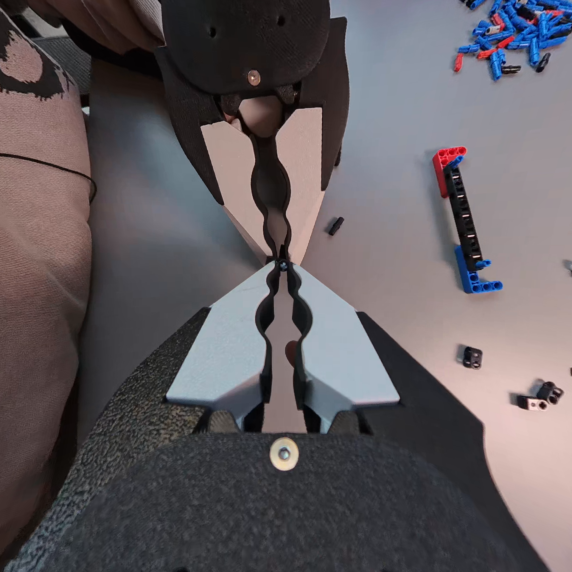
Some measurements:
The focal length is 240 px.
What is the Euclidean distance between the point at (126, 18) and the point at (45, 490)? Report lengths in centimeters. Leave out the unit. 34.5
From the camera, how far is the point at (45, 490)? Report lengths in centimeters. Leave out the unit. 16.8
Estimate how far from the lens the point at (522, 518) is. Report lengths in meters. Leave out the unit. 0.163
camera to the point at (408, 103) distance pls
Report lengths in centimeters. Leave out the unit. 21.2
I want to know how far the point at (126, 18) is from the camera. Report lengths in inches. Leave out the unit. 7.0
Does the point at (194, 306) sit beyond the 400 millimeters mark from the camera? No.
